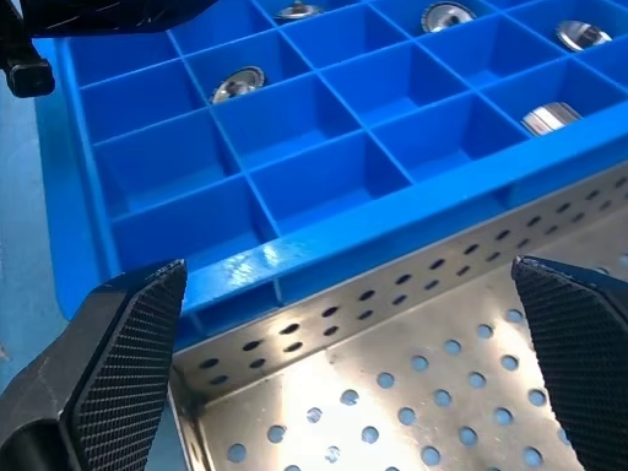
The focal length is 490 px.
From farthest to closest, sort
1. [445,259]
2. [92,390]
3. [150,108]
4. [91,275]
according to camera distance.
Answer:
1. [150,108]
2. [445,259]
3. [91,275]
4. [92,390]

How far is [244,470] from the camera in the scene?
173mm

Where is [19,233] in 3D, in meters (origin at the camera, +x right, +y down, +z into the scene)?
(-0.153, -0.001, 0.243)

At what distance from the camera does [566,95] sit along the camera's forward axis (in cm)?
25.6

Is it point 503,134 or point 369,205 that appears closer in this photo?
point 369,205

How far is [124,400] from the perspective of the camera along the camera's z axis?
0.231ft

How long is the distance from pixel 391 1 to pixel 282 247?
21.0cm

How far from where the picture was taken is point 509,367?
0.192m

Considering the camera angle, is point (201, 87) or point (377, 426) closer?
point (377, 426)

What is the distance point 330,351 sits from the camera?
0.199m

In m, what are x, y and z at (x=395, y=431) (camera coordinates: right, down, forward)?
(0.029, 0.071, 0.179)

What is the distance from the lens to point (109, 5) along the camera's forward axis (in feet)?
0.497

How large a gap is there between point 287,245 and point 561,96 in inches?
7.43

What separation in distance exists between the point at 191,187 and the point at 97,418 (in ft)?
0.632

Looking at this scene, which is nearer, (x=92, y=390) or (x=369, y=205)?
(x=92, y=390)

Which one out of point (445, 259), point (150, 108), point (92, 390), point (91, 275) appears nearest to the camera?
point (92, 390)

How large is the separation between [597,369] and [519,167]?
0.376ft

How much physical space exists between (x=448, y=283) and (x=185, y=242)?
0.114 metres

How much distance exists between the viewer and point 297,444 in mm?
177

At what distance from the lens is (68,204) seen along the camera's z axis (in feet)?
0.573

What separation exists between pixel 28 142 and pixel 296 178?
0.597ft

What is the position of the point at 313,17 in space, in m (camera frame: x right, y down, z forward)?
(-0.001, -0.129, 0.281)

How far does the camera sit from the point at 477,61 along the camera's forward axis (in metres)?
0.290
